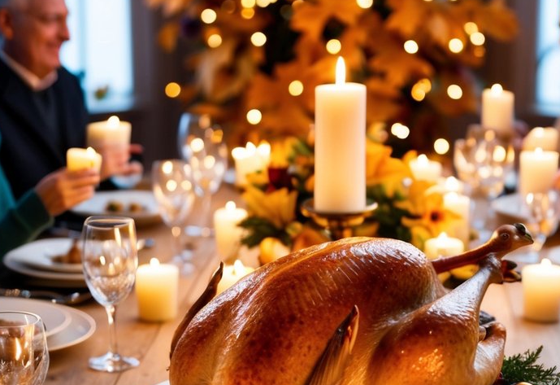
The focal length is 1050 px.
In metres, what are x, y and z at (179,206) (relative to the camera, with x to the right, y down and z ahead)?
(-0.20, 0.03, 2.13)

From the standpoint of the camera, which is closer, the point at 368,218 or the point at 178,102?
the point at 368,218

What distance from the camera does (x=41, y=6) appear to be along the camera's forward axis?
3.24 m

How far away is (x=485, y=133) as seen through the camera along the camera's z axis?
2630 mm

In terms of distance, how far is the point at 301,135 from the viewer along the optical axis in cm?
424

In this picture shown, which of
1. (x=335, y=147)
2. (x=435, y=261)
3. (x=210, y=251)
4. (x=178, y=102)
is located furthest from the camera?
(x=178, y=102)

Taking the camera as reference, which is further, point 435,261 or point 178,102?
point 178,102

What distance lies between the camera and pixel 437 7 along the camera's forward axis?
435 centimetres

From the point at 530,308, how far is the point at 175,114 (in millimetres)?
3586

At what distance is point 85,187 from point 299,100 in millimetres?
2120

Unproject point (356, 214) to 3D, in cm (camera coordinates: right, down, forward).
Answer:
(12, 3, 160)

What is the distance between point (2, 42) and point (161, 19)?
1.82 metres

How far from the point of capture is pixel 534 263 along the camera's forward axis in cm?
214

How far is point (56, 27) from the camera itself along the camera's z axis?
10.7 ft

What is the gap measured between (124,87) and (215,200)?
236 centimetres

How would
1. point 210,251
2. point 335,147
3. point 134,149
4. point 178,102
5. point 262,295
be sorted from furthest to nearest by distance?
point 178,102, point 134,149, point 210,251, point 335,147, point 262,295

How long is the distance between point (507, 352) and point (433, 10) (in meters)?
2.95

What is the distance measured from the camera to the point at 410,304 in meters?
1.14

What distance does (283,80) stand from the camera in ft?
14.4

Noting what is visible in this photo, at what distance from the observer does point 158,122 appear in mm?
5159

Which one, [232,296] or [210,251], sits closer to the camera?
[232,296]

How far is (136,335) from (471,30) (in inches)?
121

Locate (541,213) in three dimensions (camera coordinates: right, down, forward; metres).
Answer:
(0.51, 0.04, 2.00)
